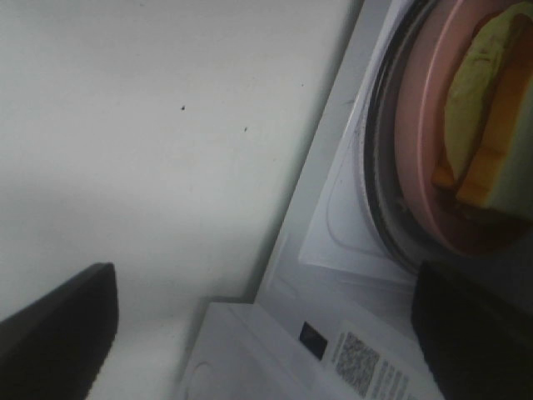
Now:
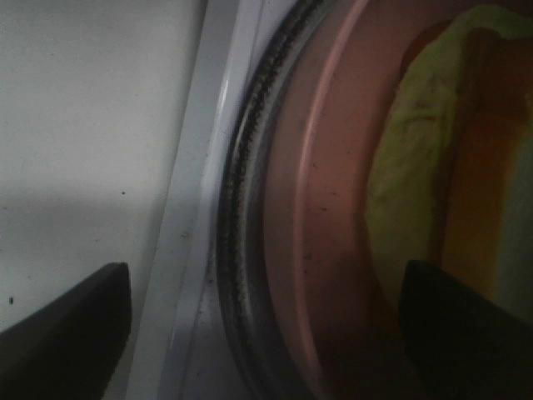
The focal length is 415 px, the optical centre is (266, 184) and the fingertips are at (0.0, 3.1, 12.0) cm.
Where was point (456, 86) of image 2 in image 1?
[504, 43]
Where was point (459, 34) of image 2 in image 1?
[509, 16]
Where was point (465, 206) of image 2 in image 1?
[501, 107]
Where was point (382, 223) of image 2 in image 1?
[453, 114]
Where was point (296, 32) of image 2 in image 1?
out of view
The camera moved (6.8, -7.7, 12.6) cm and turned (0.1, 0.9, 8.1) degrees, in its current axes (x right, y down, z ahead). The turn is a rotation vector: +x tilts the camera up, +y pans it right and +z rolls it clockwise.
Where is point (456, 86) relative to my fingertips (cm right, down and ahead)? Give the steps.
Same point in image 1: (504, 43)
Lens distortion: small
With the camera's turn undone = (504, 43) rotated by (-0.1, -0.9, -8.1) degrees = (473, 14)
Shift in y = 14 - 86 = -72 px
Pixels from centre = 14 - 184 = -170 px
Depth = (focal length × move down - pixels from centre × move ahead) / shift = (415 × (-7.7) - (-170) × 12.6) / (-72) = (-3195.5 - (-2142)) / (-72) = -1053.5 / (-72) = 14.6 cm
Right of the camera = (x - centre x) × depth / focal length = (456 - 266) × 14.6 / 415 = 6.7 cm
Down from the camera = (y - centre y) × depth / focal length = (86 - 184) × 14.6 / 415 = -3.4 cm
From the fingertips = (right, down, depth) - fingertips = (6.7, -3.4, 14.6) - (0.0, 3.1, 12.0) = (6.7, -6.5, 2.6) cm
Between the fingers? no
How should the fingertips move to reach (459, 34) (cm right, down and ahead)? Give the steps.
Same point in image 1: (509, 16)
Lens distortion: small
With the camera's turn undone = (509, 16) rotated by (-0.1, -0.9, -8.1) degrees = (474, -14)
Shift in y = -14 - 34 = -48 px
Pixels from centre = -14 - 184 = -198 px
Depth = (focal length × move down - pixels from centre × move ahead) / shift = (415 × (-7.7) - (-198) × 12.6) / (-48) = (-3195.5 - (-2494.8)) / (-48) = -700.7 / (-48) = 14.6 cm
Right of the camera = (x - centre x) × depth / focal length = (459 - 266) × 14.6 / 415 = 6.8 cm
Down from the camera = (y - centre y) × depth / focal length = (34 - 184) × 14.6 / 415 = -5.3 cm
From the fingertips = (right, down, depth) - fingertips = (6.8, -5.3, 14.6) - (0.0, 3.1, 12.0) = (6.8, -8.4, 2.6) cm
Between the fingers? no
